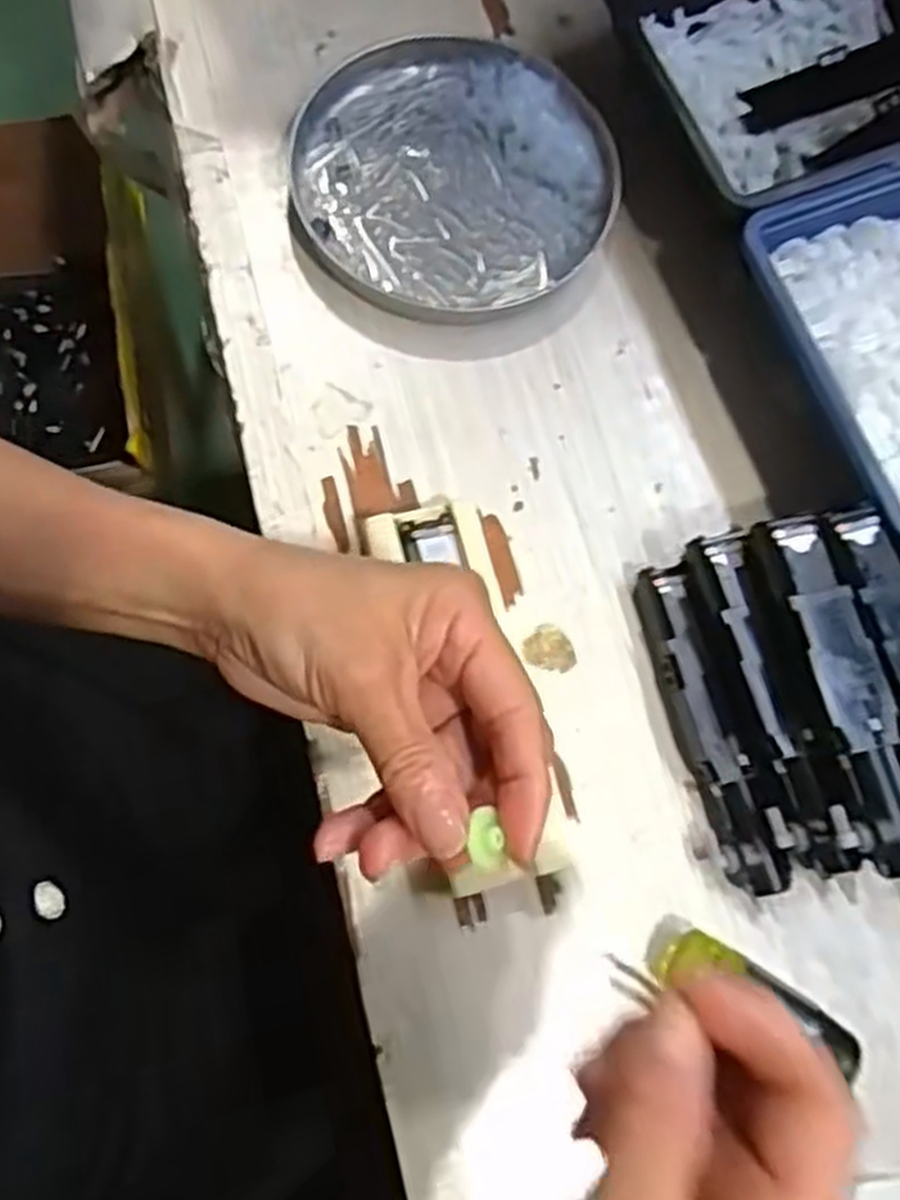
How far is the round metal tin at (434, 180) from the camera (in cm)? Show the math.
Edges: (287, 180), (622, 180)
Real span ≈ 15.4 cm
Span in the image = 622 − 287 = 335 px
Focal length ≈ 960 px
Depth = focal length × real span / span in the image = 960 × 15.4 / 335 = 44.1 cm
